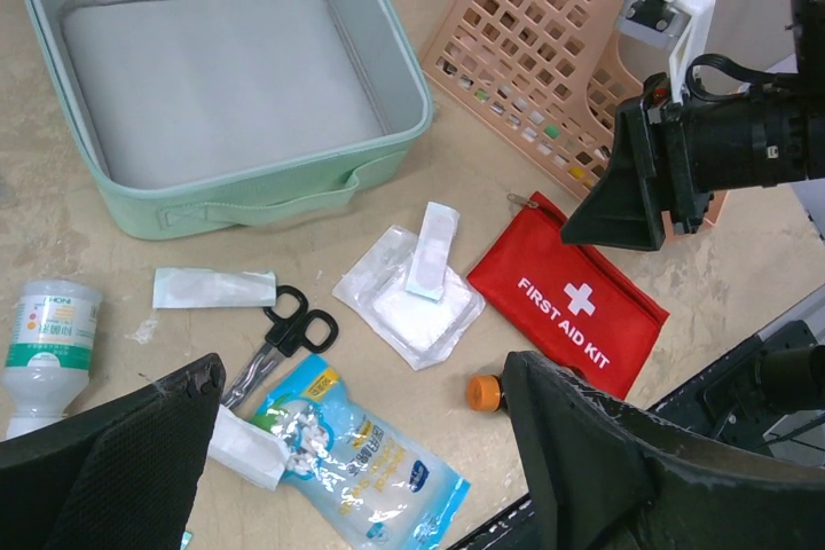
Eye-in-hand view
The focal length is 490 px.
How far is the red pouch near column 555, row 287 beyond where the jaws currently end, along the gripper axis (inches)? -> Roughly 9.0 in.
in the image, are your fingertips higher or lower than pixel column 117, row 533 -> Higher.
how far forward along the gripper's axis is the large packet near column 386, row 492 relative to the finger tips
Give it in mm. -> Roughly 49 mm.
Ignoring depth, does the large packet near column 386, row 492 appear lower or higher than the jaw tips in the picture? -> Lower.
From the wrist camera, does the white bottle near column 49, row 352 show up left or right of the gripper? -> Left.
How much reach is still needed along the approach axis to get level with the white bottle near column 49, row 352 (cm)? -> Roughly 8.6 cm.
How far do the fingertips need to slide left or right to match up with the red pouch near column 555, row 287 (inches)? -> 6.1 in right.
